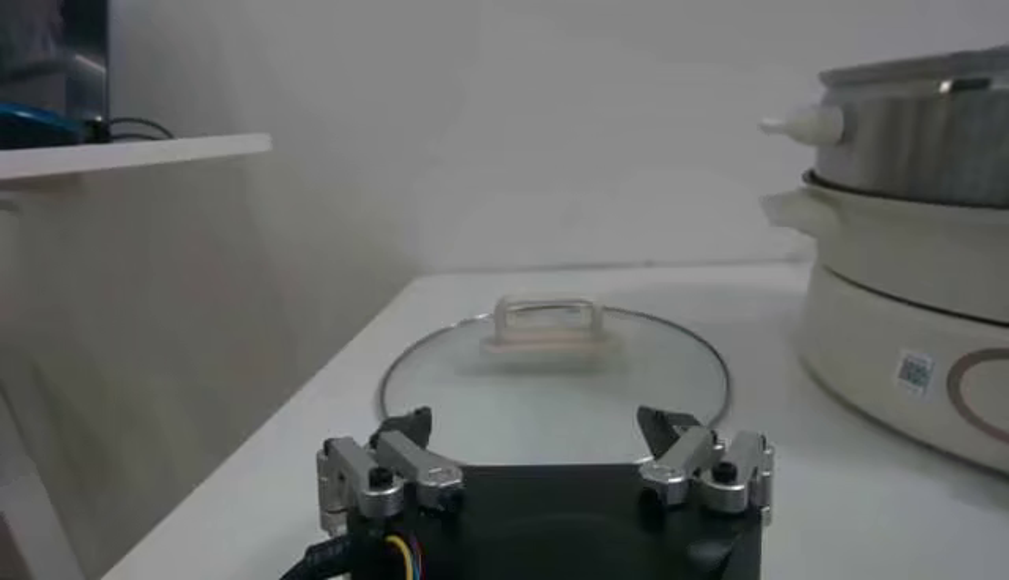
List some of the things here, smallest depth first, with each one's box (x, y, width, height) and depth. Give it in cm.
1. metal steamer pot: [761, 46, 248, 162]; 26.4 cm
2. white electric cooker: [761, 47, 248, 426]; 27.4 cm
3. white shelf: [0, 134, 273, 47]; 32.4 cm
4. glass pot lid: [378, 296, 352, 169]; 42.6 cm
5. black monitor: [0, 0, 109, 148]; 60.9 cm

